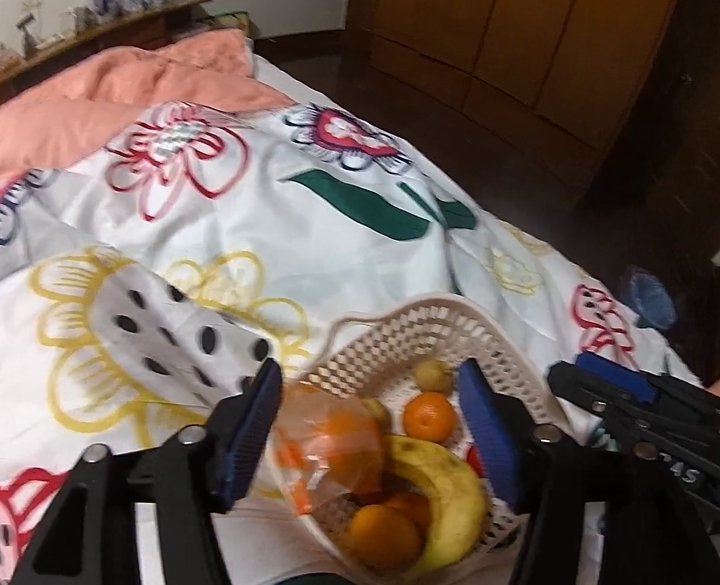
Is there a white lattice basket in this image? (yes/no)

yes

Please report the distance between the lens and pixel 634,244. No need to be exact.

1.36 m

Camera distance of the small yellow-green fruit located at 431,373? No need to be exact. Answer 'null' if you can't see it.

0.25 m

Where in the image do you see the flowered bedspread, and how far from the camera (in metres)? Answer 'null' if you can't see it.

313,233, 0.32 m

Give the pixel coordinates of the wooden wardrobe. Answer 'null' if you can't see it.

532,3

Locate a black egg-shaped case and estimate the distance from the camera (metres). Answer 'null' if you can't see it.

null

